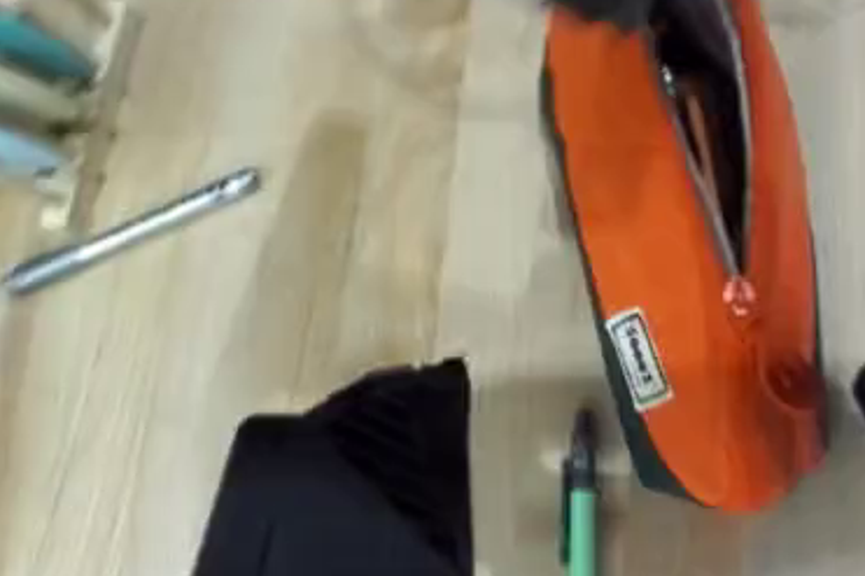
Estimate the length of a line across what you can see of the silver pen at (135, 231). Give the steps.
Real size ≈ 14.4 cm
Opposite edges: (3, 288), (262, 177)
Size in pixels = √((262 - 3)² + (288 - 177)²) = 282 px
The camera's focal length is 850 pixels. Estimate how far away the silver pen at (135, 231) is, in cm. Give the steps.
Depth = focal length · real size / size in pixels = 850 · 14.4 / 282 = 43.4 cm
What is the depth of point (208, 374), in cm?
40.4
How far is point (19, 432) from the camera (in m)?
0.418
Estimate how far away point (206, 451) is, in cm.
39.6
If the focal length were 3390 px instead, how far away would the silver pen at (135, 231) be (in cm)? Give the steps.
Depth = focal length · real size / size in pixels = 3390 · 14.4 / 282 = 173.1 cm
